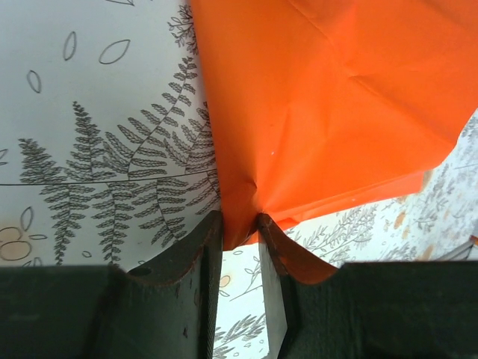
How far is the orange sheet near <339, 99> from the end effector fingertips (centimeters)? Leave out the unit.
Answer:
8.8
